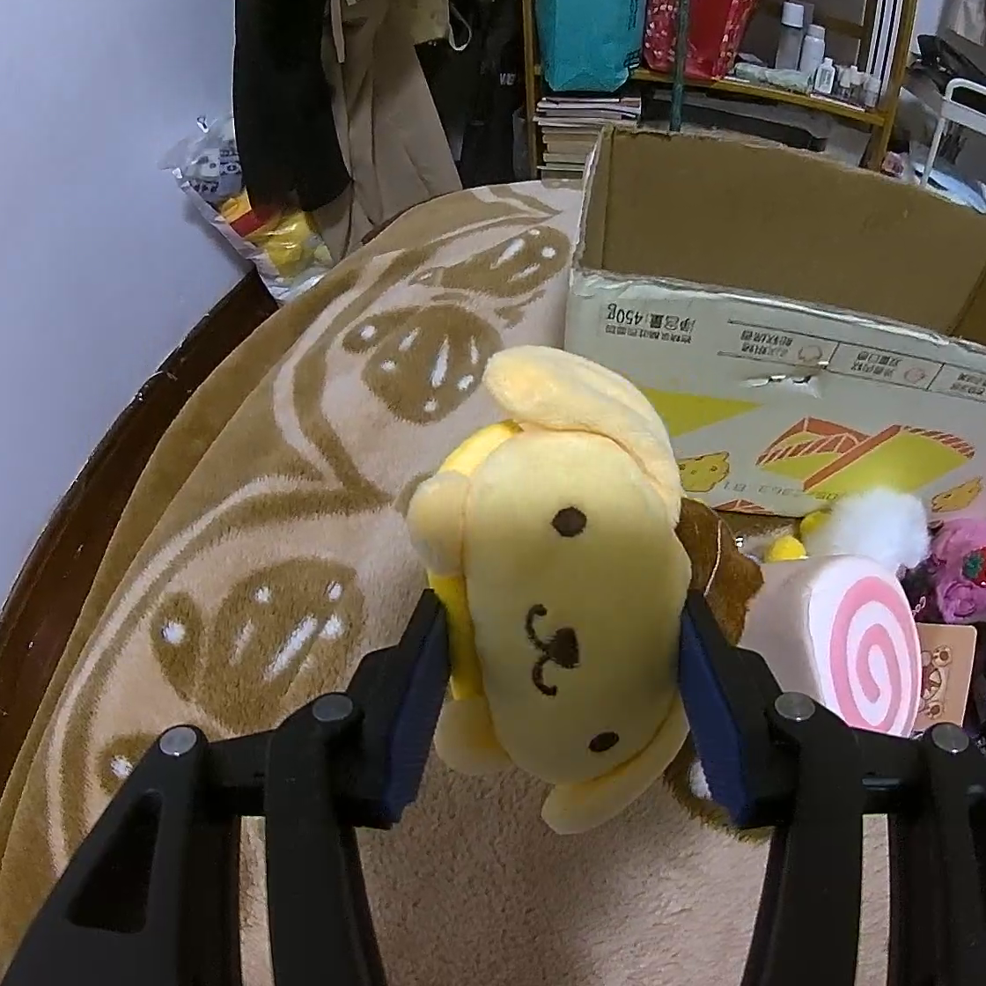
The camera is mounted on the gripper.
### Numbering the items starting from the image's left edge, which gets number 1, the pink swirl roll plush at pixel column 832, row 626 or the yellow dog plush at pixel column 548, row 547?
the yellow dog plush

### To slide the pink swirl roll plush at pixel column 832, row 626 horizontally in the image until it touches the yellow dog plush at pixel column 548, row 547, which way does the pink swirl roll plush at pixel column 832, row 626 move, left or right?
left

